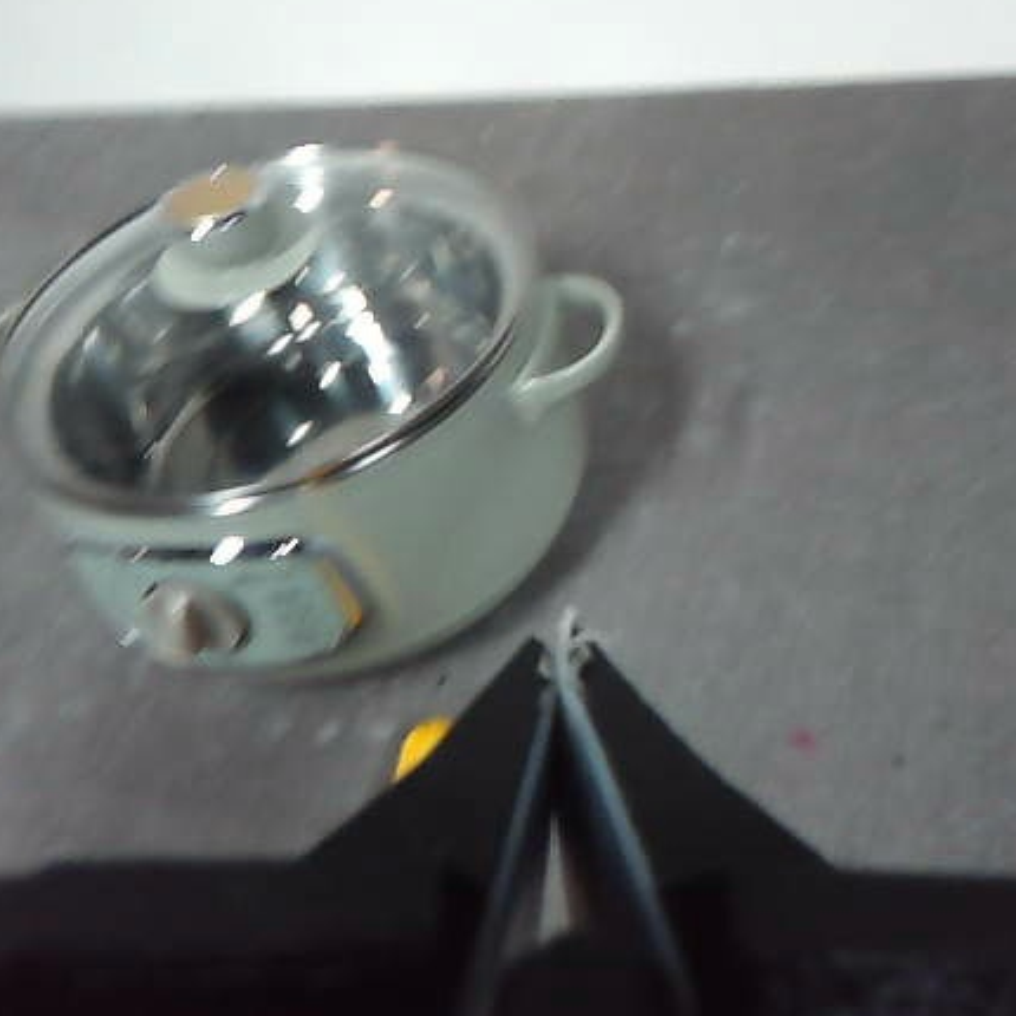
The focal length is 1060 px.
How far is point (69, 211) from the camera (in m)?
0.820
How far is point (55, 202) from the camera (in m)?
0.833
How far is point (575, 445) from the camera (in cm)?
49.5
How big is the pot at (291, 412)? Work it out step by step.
Actual size ≈ 21.9 cm
Edge pixels: (69, 557), (539, 275)
Apparent size = √((539 - 69)² + (557 - 275)²) = 548 px
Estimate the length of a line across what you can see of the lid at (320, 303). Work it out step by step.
Actual size ≈ 23.5 cm
Edge pixels: (10, 420), (521, 229)
Apparent size = √((521 - 10)² + (420 - 229)²) = 546 px
